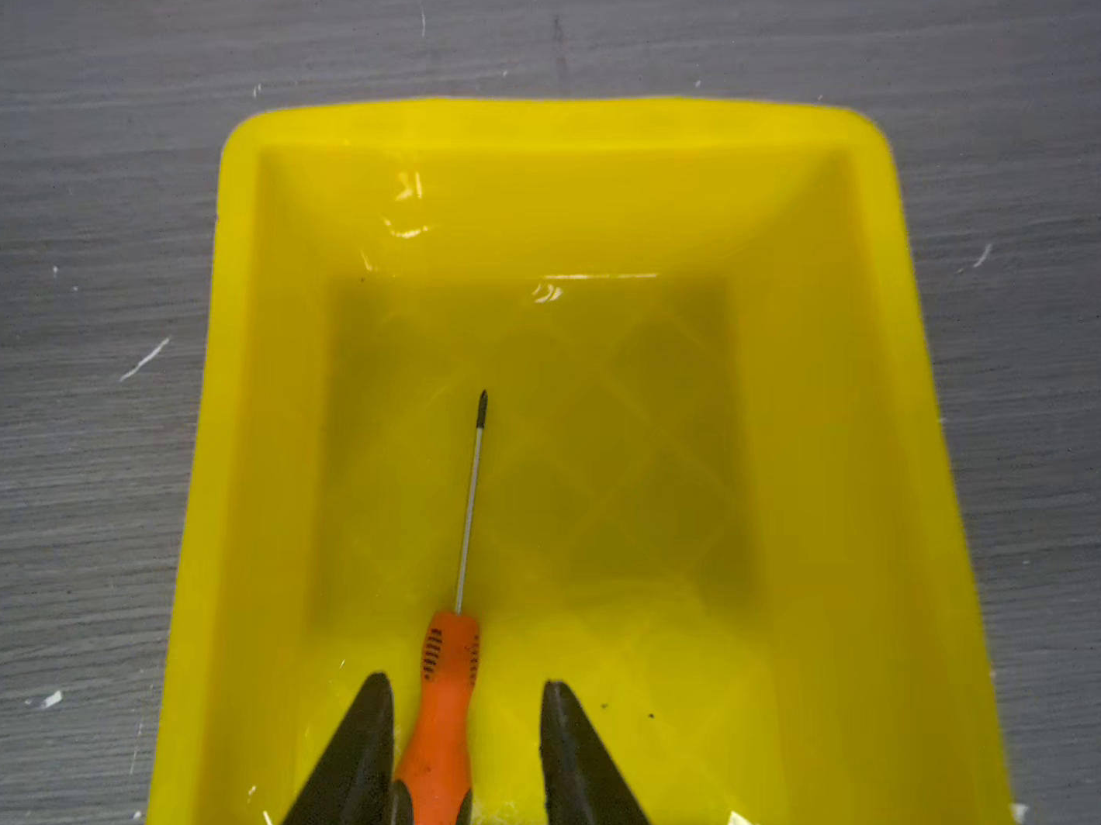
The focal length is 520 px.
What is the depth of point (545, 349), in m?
0.191
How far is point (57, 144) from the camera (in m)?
0.219
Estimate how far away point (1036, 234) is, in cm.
20.3
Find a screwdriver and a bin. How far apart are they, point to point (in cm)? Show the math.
Screwdriver: pixel (442, 744), depth ≈ 15.3 cm
Bin: pixel (561, 128), depth ≈ 13.7 cm
Gap across the image ≈ 16.4 cm
Depth gap = 15.3 − 13.7 = 1.6 cm
Distance = √(gap across the image² + depth gap²) = √(16.4² + 1.6²) = 16.5 cm
